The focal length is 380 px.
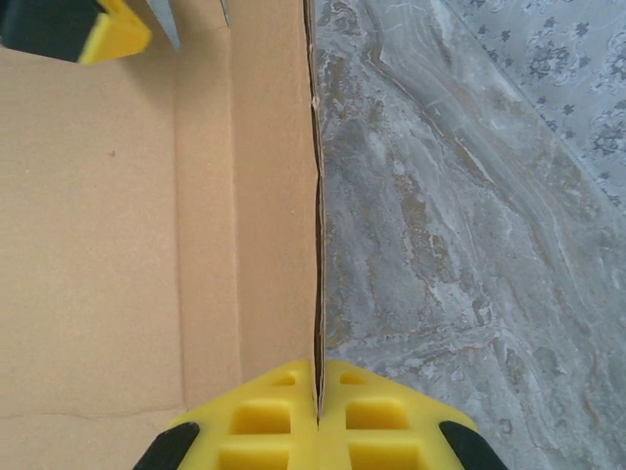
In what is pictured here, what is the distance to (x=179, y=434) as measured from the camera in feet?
0.203

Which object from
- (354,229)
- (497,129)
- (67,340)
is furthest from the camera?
(497,129)

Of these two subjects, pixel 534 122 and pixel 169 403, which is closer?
pixel 169 403

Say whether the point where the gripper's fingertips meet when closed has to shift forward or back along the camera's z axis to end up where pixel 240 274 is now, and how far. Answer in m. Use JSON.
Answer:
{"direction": "forward", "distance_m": 0.171}

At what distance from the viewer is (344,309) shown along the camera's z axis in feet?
1.160

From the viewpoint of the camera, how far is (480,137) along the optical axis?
430mm

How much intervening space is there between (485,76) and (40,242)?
0.482 meters

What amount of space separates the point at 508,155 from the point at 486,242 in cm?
11.1

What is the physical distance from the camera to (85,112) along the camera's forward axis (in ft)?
0.893

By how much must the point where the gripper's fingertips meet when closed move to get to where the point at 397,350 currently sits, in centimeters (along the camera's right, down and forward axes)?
(7.6, 7.0, 25.8)

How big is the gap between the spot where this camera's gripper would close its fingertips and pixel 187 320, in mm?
195

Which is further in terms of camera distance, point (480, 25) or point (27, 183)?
point (480, 25)

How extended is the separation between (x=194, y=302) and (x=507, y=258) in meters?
0.313

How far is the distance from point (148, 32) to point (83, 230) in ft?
0.458

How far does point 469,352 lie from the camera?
14.25 inches

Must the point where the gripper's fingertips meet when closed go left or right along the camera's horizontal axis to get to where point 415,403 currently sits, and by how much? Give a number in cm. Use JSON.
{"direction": "right", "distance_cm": 1.7}

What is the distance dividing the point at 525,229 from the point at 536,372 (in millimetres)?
146

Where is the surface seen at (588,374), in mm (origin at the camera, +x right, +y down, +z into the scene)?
(272, 138, 376)

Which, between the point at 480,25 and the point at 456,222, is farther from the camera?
the point at 480,25

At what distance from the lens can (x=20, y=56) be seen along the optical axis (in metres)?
0.268

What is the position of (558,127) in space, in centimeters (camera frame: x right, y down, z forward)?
(29.2, -12.9, 45.3)

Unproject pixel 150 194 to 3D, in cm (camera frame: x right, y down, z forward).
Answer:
(-11.7, -2.9, 27.2)

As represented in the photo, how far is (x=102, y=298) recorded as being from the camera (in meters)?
0.263

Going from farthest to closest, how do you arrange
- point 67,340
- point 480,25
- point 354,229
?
point 480,25 → point 354,229 → point 67,340

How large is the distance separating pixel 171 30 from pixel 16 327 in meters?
0.231

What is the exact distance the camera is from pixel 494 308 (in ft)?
1.239

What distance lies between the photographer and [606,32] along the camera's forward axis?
374 millimetres
